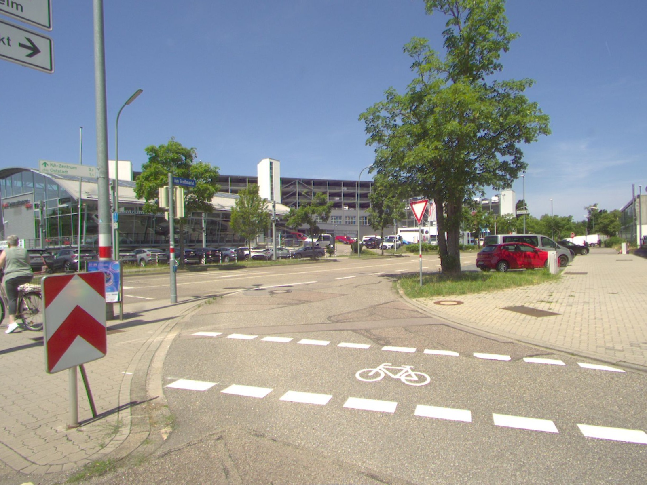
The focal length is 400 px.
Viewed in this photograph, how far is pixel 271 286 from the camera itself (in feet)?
50.9

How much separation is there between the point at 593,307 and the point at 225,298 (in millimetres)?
9631

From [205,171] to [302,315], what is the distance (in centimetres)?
1817

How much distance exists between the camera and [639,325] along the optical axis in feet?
23.4

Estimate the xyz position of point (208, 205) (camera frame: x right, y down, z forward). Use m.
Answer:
(-7.79, -2.43, 27.44)

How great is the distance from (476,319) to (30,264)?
29.5 ft

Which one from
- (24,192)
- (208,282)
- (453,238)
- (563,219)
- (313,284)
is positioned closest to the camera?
(453,238)

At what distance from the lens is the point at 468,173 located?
13.3 metres

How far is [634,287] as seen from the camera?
11658 millimetres

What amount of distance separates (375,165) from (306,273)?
26.7 ft

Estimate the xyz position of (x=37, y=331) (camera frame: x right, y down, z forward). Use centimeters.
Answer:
(-532, 160, 758)

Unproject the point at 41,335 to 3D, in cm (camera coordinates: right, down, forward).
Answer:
(-504, 160, 728)

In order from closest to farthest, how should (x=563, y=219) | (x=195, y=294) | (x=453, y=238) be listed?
(x=195, y=294) < (x=453, y=238) < (x=563, y=219)

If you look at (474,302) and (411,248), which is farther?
(411,248)

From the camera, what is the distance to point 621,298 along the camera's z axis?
9862mm

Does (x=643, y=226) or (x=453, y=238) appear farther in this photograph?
(x=643, y=226)

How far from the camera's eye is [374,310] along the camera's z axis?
9.69m

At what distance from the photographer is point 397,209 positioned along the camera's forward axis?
1691 inches

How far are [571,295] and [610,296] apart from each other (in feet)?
2.93

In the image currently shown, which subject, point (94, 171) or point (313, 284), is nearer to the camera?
point (94, 171)

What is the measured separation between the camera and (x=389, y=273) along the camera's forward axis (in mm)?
22078

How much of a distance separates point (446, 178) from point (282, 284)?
7671mm

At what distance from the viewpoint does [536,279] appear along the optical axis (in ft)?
47.3
